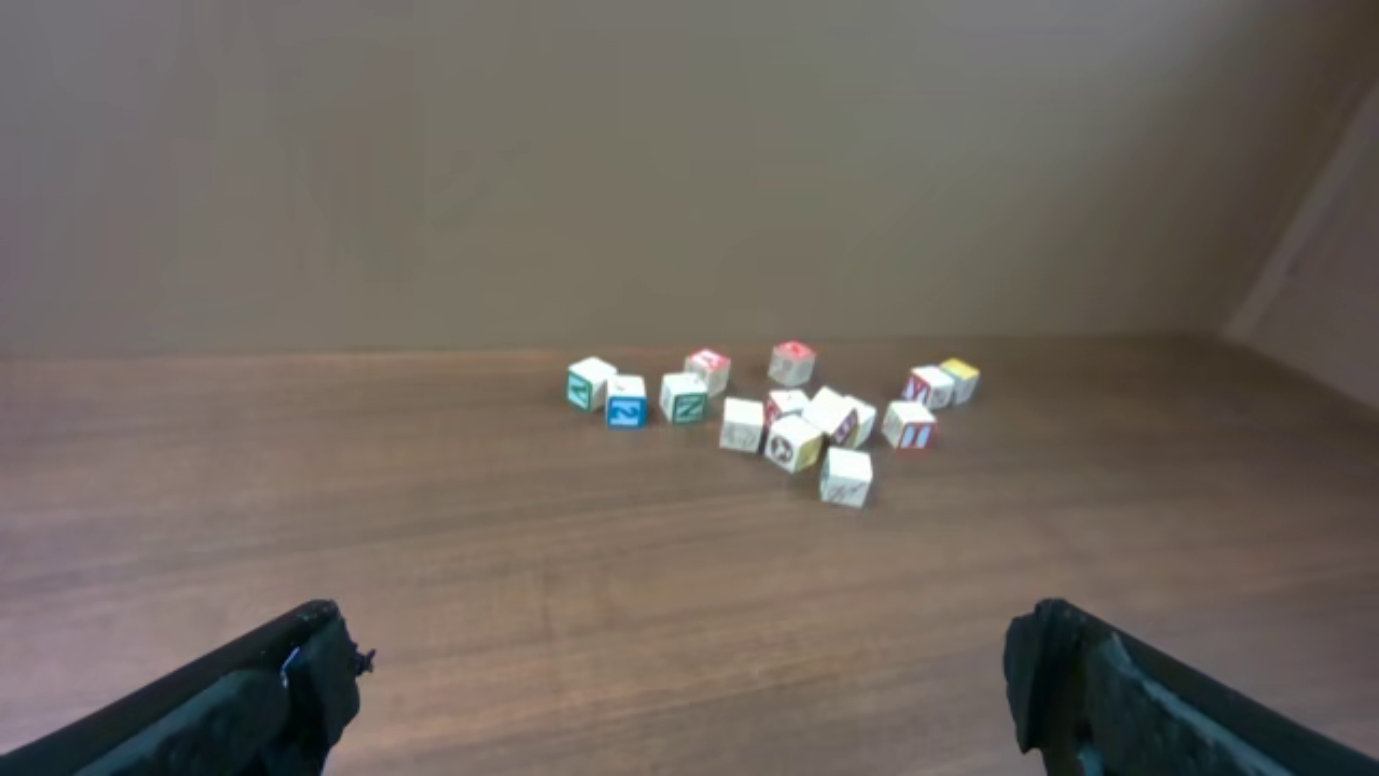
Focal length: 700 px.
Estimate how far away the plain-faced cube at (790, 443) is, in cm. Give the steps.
Physical size ≈ 4.0 cm
Endpoints: (772, 429), (813, 460)
Apparent size = sqrt((813 - 772)^2 + (460 - 429)^2) = 51 px
Depth = focal length * physical size / apparent size = 700 * 4.0 / 51 = 54.9 cm
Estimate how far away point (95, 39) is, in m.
0.44
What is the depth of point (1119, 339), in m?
0.88
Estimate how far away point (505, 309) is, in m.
0.62
